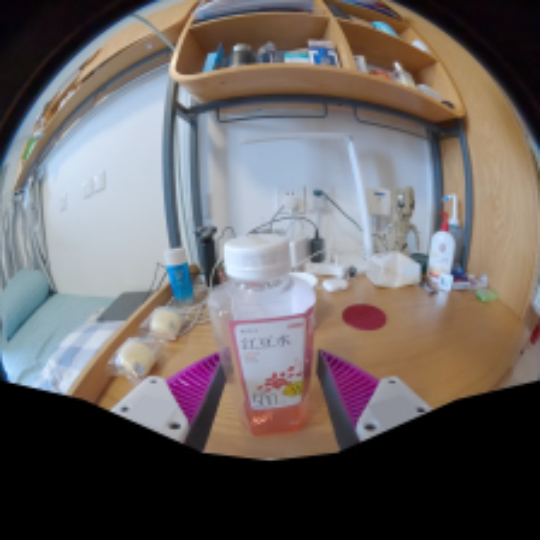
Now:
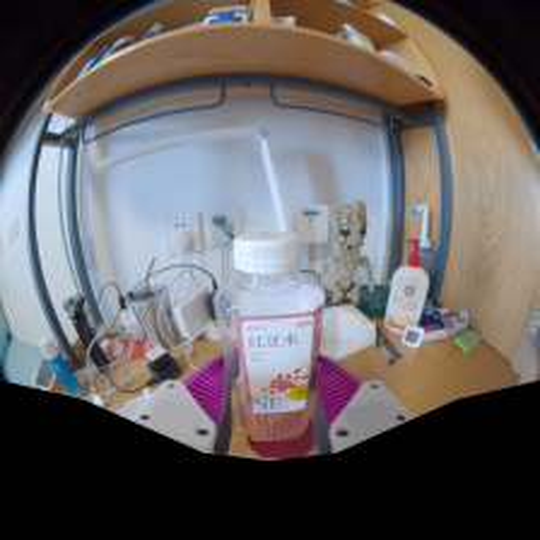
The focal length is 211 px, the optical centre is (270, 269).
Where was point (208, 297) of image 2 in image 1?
[311, 241]
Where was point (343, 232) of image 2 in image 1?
[400, 205]
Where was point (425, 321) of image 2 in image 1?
[455, 276]
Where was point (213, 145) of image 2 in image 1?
[314, 141]
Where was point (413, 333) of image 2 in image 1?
[445, 280]
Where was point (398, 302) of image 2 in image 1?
[436, 257]
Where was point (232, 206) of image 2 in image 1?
[327, 184]
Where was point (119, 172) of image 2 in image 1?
[241, 149]
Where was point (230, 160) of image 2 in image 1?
[325, 153]
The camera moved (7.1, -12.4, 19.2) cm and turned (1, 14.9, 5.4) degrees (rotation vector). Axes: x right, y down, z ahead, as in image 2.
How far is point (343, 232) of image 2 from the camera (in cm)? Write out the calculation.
Match in image 1: (400, 205)
Lens distortion: too large to triangulate
Depth ~ 34.8 cm
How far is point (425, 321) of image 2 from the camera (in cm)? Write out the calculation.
Match in image 1: (455, 276)
Lens distortion: too large to triangulate
Depth ~ 34.1 cm
